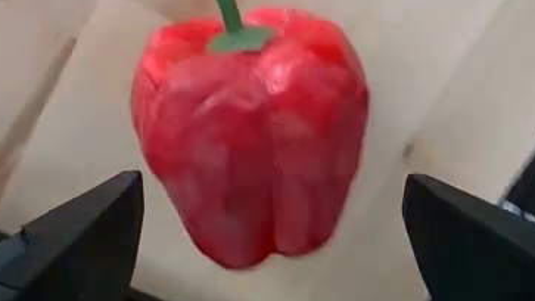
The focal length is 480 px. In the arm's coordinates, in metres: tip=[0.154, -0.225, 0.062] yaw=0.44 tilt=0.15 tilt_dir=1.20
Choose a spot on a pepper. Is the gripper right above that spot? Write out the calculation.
Pepper: at (252, 132)
Where the gripper would land: (270, 168)
Error right in the picture ≈ -0.005 m
Error up in the picture ≈ 0.011 m
Picture right, in the arm's axes = (cos(yaw), sin(yaw)) = (cos(0.44), sin(0.44)) = (0.905, 0.426)
Picture up, in the arm's axes = (-sin(yaw), cos(yaw)) = (-0.426, 0.905)
Move = error right × picture right + error up × picture up = -0.005 × (0.905, 0.426) + 0.011 × (-0.426, 0.905) = (-0.009, 0.008) m
Target = tip + move = (0.154, -0.225) + (-0.009, 0.008) = (0.145, -0.217) m
Distance to move = √((-0.009)² + 0.008²) = 0.012 m
Lined up (within 0.02 m)? 0.012 < 0.02, so yes
